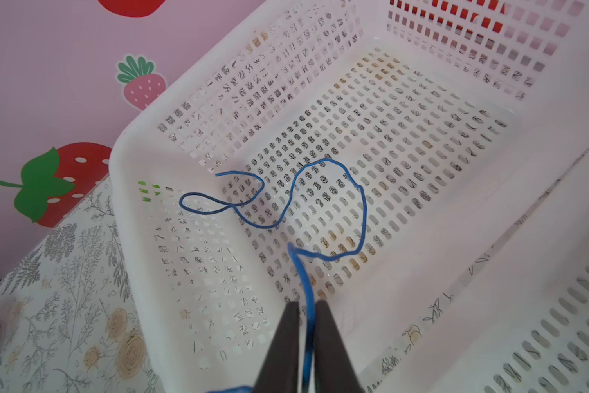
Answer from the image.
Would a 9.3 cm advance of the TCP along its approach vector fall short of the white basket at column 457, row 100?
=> yep
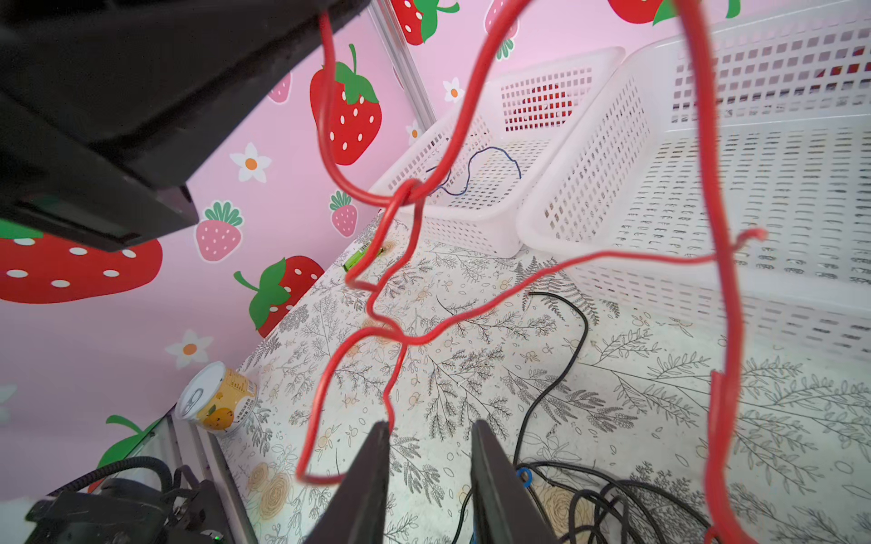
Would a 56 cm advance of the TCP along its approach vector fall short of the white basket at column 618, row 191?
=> nope
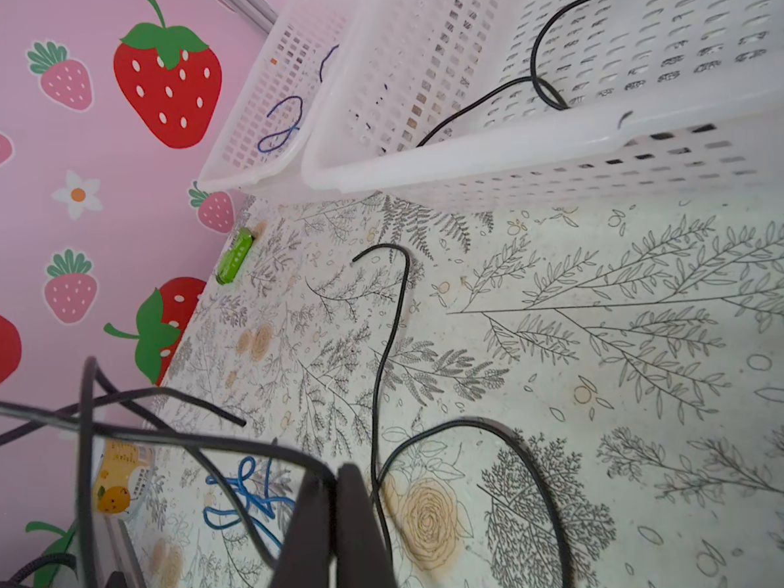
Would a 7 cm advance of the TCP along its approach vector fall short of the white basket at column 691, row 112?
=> nope
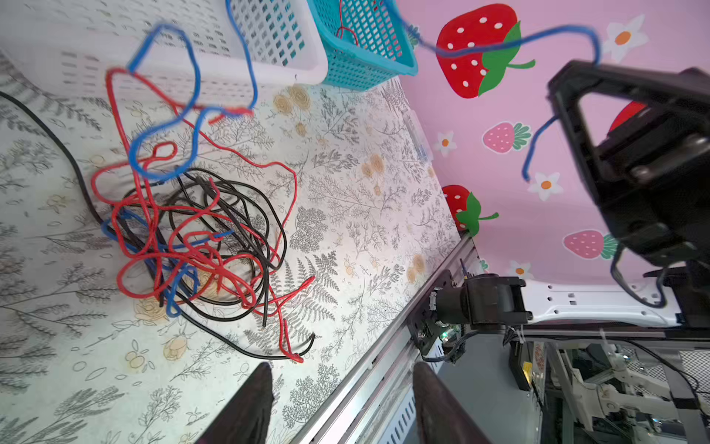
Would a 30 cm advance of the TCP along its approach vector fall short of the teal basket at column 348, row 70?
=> yep
